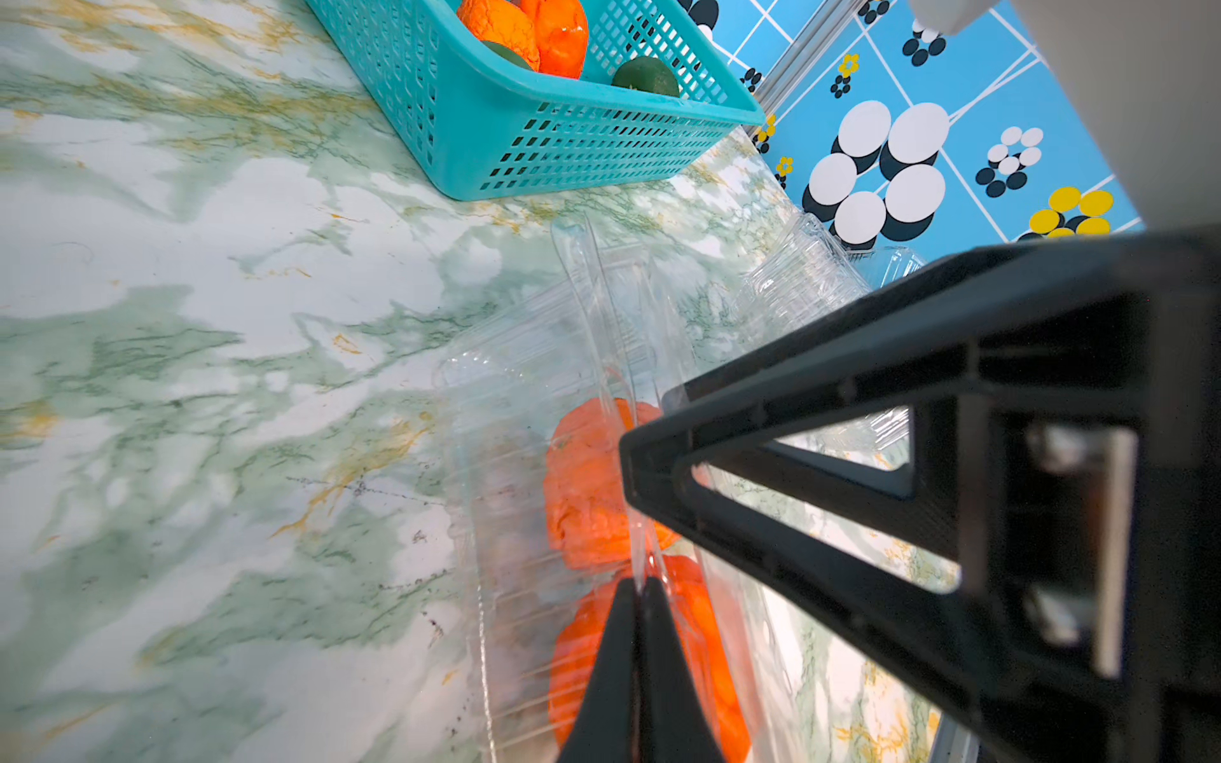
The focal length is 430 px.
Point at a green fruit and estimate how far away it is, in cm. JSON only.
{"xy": [646, 75], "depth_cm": 41.3}
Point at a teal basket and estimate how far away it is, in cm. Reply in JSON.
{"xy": [506, 131], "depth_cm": 22.7}
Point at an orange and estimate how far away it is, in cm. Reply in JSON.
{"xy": [561, 27], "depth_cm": 35.8}
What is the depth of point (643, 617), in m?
0.080
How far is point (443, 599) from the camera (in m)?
0.168
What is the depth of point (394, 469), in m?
0.180
